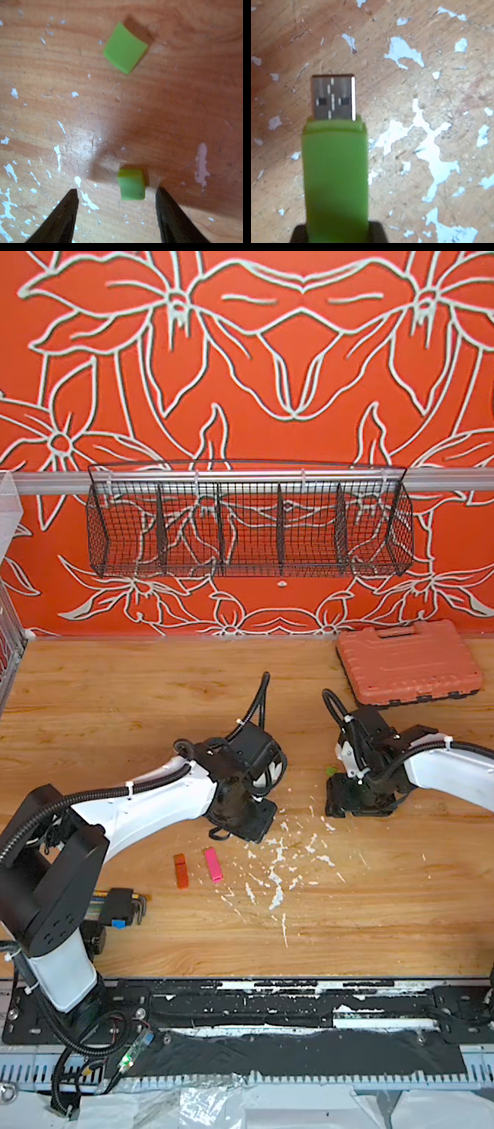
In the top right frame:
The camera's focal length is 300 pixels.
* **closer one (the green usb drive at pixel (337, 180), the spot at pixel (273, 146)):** The green usb drive at pixel (337, 180).
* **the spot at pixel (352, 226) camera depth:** 9.0 centimetres.
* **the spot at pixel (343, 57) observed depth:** 12.4 centimetres.
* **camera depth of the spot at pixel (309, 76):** 12.3 centimetres.
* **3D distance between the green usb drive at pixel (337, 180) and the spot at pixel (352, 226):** 1.4 centimetres.
